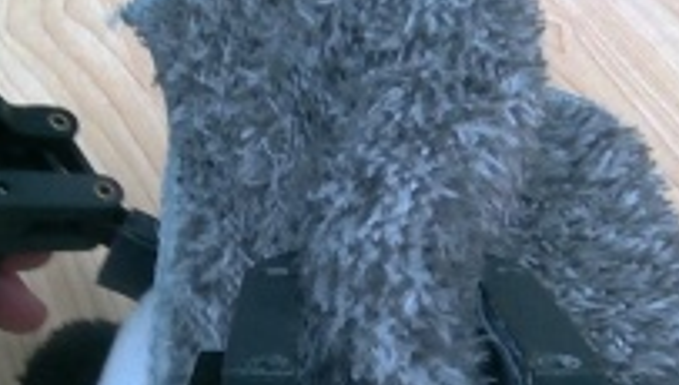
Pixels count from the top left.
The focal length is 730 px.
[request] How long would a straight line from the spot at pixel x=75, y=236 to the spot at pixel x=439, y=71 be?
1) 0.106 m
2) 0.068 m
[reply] 1
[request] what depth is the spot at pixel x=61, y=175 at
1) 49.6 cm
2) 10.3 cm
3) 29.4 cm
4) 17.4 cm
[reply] 4
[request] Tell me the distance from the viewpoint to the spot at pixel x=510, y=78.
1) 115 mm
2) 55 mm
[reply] 1
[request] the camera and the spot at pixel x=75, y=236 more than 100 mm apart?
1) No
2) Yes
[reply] 2
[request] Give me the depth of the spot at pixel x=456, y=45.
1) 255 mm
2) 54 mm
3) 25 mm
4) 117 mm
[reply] 4
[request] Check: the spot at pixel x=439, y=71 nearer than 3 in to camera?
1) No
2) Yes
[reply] 1
